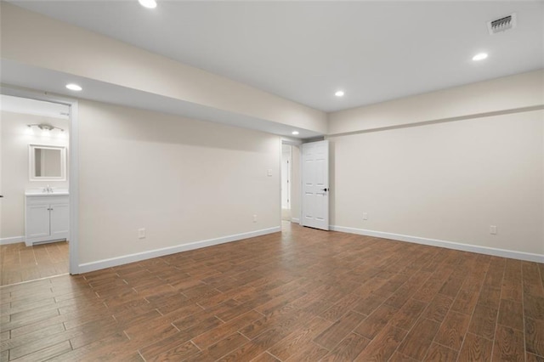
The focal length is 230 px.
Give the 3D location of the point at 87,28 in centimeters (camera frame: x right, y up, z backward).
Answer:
(-201, 165, -255)

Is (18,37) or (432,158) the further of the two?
(432,158)

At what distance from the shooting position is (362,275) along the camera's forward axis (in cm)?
312

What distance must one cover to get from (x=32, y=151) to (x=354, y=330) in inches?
264

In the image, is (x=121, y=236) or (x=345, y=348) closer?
(x=345, y=348)

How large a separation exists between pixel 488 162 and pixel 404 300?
10.2 feet

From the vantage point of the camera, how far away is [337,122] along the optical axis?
5750 mm

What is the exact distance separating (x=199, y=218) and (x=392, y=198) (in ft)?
13.1

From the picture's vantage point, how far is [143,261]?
3.64 meters

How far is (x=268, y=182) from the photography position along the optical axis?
18.6 feet

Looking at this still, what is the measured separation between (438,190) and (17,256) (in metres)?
7.42

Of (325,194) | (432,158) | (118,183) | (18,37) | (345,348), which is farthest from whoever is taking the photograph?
(325,194)

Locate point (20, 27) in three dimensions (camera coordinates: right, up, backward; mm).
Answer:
(-2390, 1460, -2234)

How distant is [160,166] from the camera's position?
3941mm

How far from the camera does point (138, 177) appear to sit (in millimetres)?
3705

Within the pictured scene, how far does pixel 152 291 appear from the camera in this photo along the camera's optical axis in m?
2.68

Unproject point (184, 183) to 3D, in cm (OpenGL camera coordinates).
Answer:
(-158, -5, -425)

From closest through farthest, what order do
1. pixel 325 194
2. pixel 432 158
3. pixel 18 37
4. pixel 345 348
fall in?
pixel 345 348 → pixel 18 37 → pixel 432 158 → pixel 325 194

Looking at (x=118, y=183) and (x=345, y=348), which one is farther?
(x=118, y=183)

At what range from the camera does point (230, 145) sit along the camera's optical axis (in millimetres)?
4938

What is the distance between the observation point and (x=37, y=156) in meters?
5.03

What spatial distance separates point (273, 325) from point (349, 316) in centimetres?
72

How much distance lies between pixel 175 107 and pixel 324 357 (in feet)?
11.9
